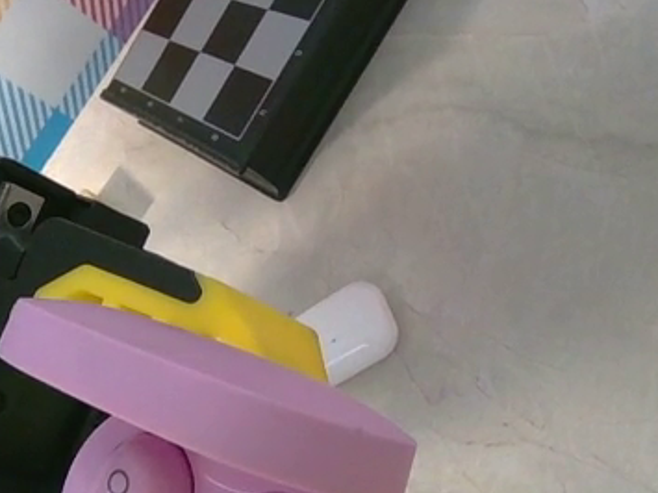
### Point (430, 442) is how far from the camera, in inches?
About 13.7 in

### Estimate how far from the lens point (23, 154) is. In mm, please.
About 677 mm

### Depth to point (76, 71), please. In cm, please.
About 67.1 cm

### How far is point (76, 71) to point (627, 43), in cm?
About 48.7 cm

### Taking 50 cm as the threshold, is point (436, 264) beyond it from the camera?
Nope

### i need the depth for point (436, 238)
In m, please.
About 0.386 m

